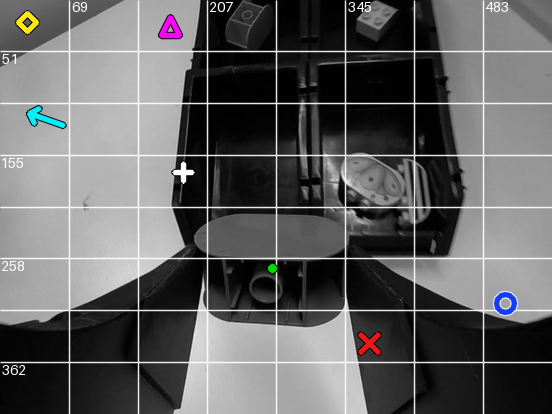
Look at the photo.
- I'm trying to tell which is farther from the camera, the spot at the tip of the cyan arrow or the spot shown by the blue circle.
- the spot at the tip of the cyan arrow
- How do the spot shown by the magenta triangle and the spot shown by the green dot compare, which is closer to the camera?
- the spot shown by the green dot
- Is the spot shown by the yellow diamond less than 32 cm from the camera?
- no
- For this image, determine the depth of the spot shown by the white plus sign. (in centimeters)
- approx. 30.3 cm
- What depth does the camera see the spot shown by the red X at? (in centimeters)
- approx. 10.8 cm
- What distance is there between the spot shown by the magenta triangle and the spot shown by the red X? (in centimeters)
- approx. 50.2 cm
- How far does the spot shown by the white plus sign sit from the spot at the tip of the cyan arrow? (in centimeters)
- approx. 31.1 cm
